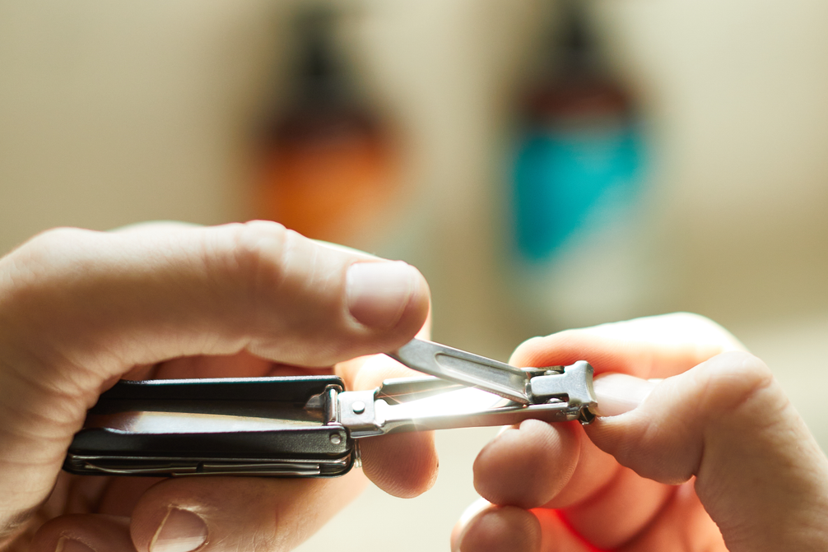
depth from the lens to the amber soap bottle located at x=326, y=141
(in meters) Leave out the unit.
0.884
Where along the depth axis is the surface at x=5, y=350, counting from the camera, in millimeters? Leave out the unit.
569
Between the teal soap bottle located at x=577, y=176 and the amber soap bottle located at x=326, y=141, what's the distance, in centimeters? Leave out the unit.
14.5
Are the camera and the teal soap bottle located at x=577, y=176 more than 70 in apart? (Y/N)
N.
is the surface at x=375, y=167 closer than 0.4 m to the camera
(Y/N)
N.
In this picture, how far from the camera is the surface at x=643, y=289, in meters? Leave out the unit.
0.946
